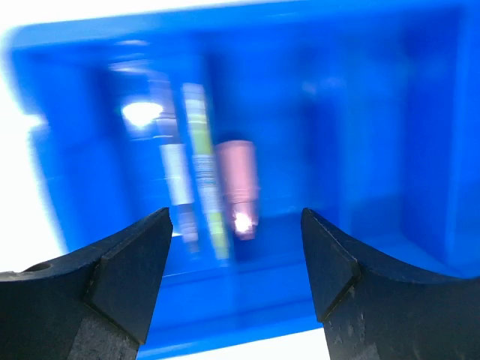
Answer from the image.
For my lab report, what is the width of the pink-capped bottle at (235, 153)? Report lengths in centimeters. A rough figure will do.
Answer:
3
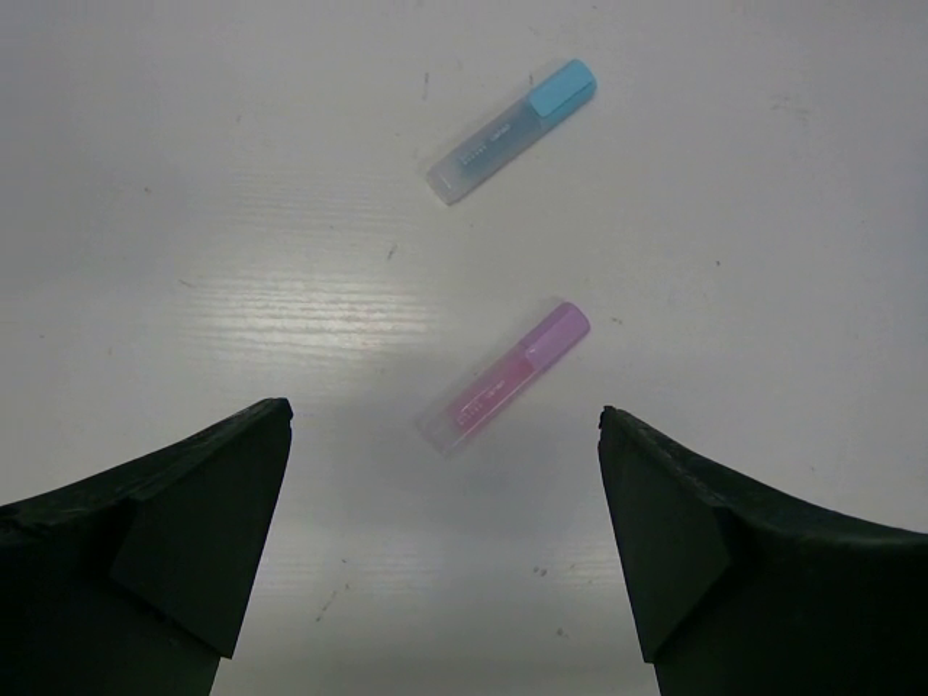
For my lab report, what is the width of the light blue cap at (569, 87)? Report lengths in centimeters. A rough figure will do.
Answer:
2
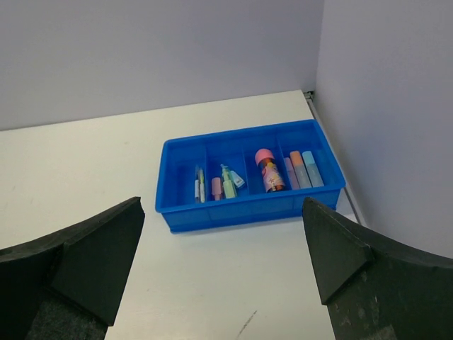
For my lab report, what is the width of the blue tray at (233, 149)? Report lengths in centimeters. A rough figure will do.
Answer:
20
